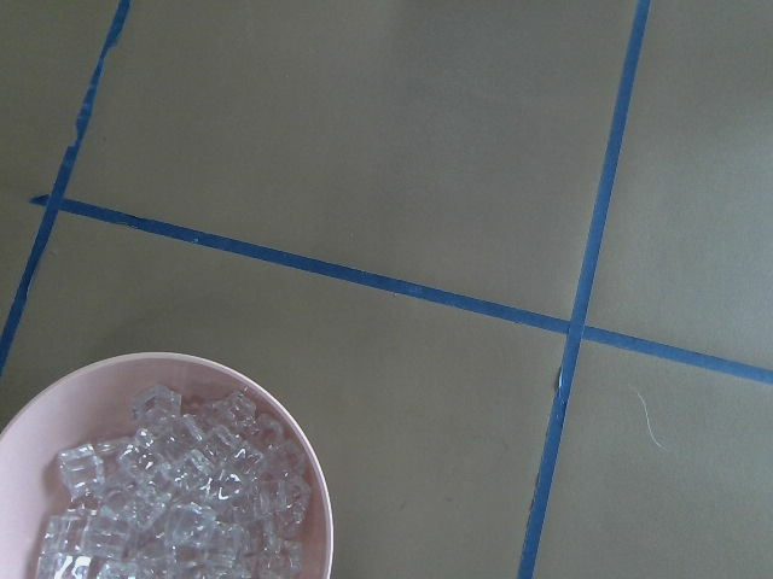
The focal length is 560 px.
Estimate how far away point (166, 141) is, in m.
0.429
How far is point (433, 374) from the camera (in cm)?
40.4
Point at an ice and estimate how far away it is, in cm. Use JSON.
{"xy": [81, 469], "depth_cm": 35.1}
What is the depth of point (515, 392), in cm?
40.2
